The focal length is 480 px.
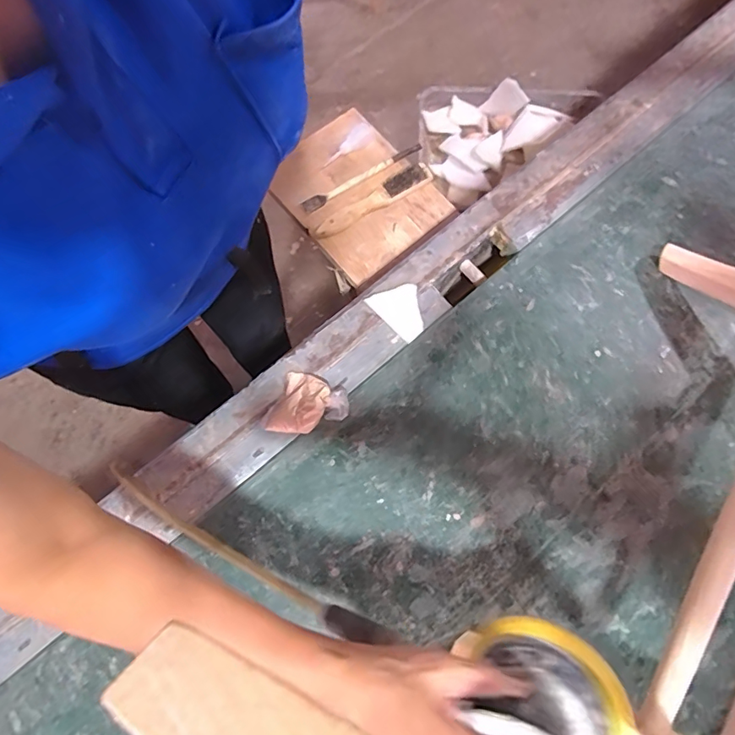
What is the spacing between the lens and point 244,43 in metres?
0.215

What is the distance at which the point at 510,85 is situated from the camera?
928 mm

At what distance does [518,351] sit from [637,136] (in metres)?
0.336

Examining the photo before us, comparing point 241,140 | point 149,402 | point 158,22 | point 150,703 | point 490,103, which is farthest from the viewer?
point 490,103

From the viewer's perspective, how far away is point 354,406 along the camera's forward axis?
0.518 metres

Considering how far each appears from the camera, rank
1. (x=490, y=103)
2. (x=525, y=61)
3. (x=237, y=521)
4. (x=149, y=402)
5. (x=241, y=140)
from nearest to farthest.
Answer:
(x=241, y=140) < (x=237, y=521) < (x=149, y=402) < (x=490, y=103) < (x=525, y=61)

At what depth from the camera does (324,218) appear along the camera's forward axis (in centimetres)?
69.6

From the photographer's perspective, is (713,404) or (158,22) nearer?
(158,22)

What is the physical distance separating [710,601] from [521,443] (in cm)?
19.8

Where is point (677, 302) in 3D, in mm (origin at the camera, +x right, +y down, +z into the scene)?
(359, -75, 558)

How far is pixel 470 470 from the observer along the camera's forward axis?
19.80 inches

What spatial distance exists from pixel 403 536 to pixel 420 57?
59.31 inches

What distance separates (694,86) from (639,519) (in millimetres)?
563

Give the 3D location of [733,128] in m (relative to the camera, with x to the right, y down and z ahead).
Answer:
(0.469, -0.305, 0.616)

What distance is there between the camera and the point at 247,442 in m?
0.511

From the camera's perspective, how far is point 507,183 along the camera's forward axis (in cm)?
59.9

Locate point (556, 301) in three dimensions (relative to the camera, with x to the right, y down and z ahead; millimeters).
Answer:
(217, -76, 554)

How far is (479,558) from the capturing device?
1.579ft

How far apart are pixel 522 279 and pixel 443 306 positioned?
0.096 meters

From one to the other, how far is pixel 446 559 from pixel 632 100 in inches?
24.37

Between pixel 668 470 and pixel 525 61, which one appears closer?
pixel 668 470

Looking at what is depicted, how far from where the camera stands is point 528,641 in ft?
1.139

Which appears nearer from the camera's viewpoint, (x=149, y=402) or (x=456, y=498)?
(x=456, y=498)
